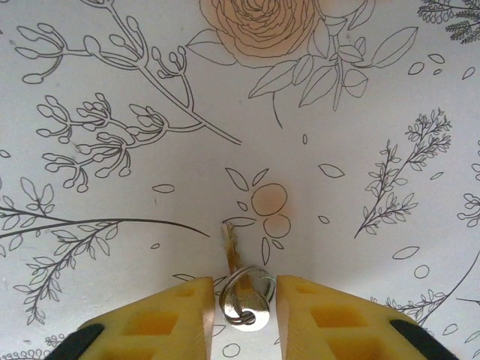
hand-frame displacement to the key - Right: 1mm; down: 7mm; back: 0mm
